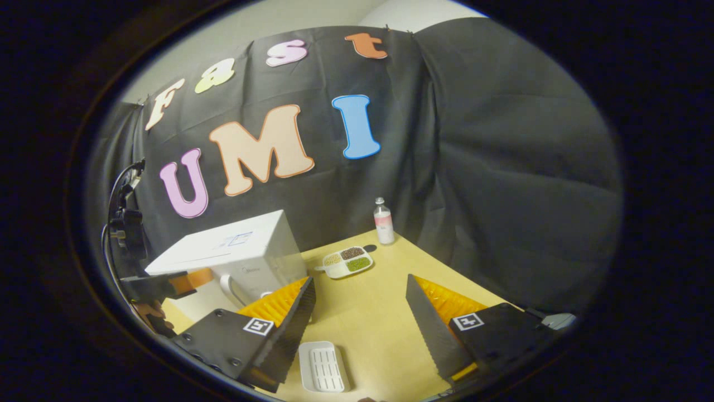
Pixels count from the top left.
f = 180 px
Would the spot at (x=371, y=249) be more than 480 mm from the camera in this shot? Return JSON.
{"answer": true}
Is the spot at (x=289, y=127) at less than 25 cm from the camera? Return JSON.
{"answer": false}
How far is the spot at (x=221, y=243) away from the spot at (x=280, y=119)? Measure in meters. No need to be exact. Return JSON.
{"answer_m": 0.51}
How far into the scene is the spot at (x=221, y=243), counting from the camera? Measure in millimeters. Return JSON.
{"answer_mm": 314}
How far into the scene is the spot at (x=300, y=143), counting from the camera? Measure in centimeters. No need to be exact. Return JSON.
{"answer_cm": 59}
